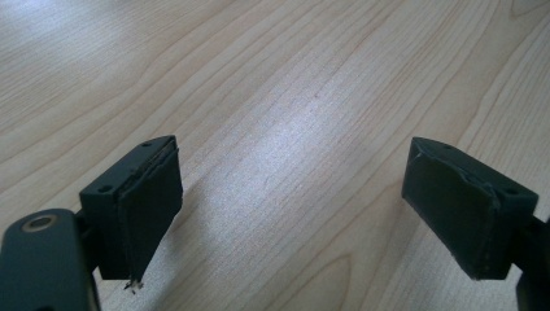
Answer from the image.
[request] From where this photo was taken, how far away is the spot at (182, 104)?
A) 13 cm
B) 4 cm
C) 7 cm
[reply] A)
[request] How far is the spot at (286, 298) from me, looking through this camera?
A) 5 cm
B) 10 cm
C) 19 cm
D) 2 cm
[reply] B)
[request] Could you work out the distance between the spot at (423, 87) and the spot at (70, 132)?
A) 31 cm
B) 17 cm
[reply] B)
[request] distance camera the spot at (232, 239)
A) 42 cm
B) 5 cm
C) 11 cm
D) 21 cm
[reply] C)
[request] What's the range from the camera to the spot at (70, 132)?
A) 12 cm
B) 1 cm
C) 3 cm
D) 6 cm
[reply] A)
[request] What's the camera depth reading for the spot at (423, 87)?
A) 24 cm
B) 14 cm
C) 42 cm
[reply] B)
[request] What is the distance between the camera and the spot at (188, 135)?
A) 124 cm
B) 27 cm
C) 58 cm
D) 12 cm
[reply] D)
